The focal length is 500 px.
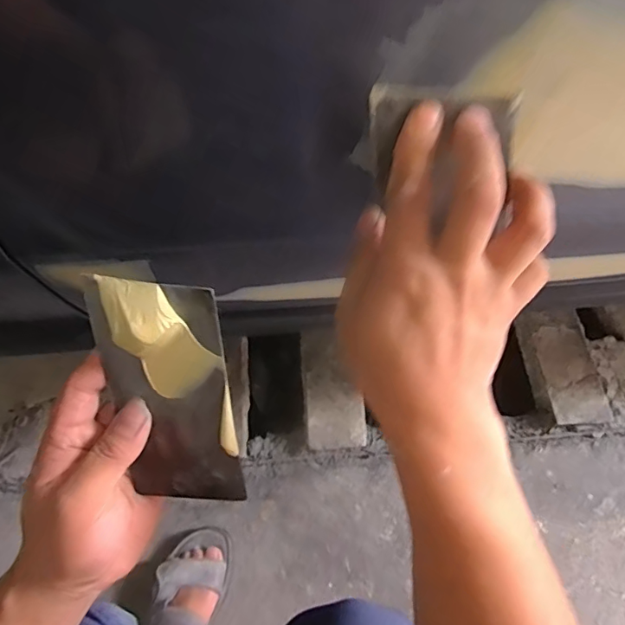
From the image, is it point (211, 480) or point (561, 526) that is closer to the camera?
point (211, 480)

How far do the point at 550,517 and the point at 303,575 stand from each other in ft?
1.300

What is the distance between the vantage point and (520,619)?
0.237 meters

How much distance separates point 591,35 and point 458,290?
126 mm

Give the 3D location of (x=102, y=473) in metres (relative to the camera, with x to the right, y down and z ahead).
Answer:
(-0.111, 0.085, 0.262)

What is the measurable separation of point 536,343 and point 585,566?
1.196ft

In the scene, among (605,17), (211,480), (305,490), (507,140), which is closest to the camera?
(605,17)

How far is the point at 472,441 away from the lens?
0.239 metres

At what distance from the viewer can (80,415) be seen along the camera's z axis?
0.905 feet

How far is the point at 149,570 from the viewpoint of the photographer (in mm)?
771

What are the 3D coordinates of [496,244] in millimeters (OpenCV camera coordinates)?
(89, -33, 241)

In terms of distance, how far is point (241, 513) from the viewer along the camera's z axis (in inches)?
31.44

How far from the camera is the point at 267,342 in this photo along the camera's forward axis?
114.0cm

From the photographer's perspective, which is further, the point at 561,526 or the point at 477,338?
the point at 561,526

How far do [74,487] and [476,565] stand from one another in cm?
20.5

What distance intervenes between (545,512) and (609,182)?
0.651 metres

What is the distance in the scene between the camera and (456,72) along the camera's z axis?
0.749 ft

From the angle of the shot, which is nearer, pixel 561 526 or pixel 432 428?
pixel 432 428

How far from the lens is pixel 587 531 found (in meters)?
0.773

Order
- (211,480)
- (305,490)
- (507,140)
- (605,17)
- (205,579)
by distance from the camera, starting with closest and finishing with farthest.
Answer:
(605,17) < (507,140) < (211,480) < (205,579) < (305,490)

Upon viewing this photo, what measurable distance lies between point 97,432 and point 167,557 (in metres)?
0.589

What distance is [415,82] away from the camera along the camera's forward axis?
0.232 m

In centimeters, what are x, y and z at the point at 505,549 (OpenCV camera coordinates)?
(9.4, 11.5, 24.2)
